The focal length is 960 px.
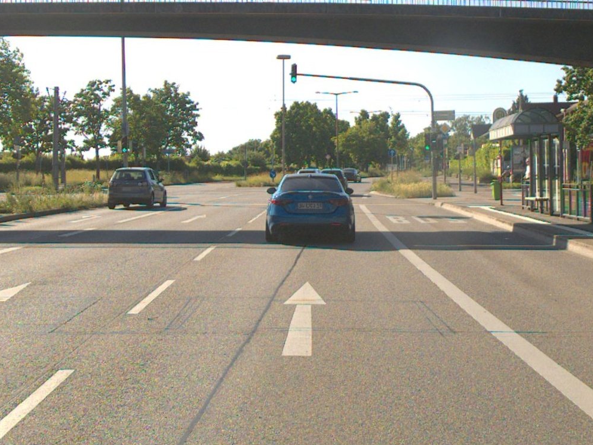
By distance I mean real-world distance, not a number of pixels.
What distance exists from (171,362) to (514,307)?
4479mm

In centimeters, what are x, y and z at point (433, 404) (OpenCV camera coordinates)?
(94, 118, 663)

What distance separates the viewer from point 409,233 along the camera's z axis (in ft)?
72.6

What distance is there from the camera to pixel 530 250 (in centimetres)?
1758

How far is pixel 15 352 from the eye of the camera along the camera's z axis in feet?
28.0

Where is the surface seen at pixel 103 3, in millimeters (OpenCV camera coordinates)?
(-5618, -6070, 27823)

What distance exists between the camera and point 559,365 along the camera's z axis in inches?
305

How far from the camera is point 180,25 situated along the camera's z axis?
2911 cm

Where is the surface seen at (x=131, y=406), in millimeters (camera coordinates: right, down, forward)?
(-1128, 1197, 6704)

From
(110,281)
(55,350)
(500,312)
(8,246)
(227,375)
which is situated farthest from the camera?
(8,246)

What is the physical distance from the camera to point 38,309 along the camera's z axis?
11.1 m

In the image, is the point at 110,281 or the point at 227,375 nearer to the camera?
the point at 227,375

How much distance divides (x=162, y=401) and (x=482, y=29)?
24.0 meters

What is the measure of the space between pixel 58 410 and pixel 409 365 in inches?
113

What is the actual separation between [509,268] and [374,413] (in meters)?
8.82

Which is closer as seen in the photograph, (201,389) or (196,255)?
(201,389)

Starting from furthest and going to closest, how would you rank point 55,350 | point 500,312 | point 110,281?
point 110,281 > point 500,312 > point 55,350

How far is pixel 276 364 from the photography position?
7.86m

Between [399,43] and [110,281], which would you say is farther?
[399,43]

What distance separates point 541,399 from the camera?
6.72 m

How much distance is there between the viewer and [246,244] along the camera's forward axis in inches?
764

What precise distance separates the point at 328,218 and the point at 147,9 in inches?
458

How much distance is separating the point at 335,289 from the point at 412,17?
18.0m
